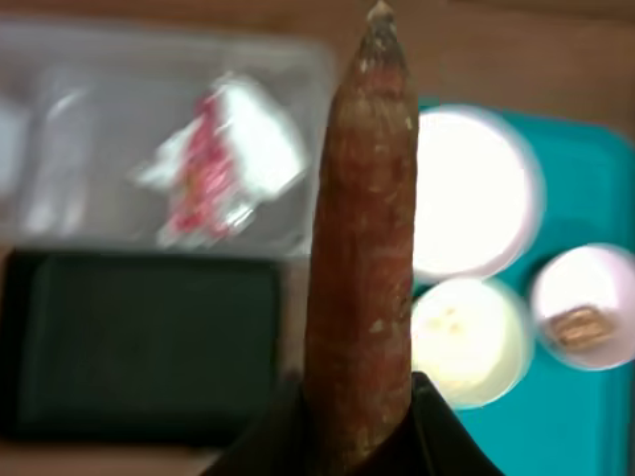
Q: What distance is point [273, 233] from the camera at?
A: 46.0 cm
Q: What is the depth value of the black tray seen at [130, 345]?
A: 44.9 cm
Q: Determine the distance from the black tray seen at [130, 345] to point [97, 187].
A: 16.9 cm
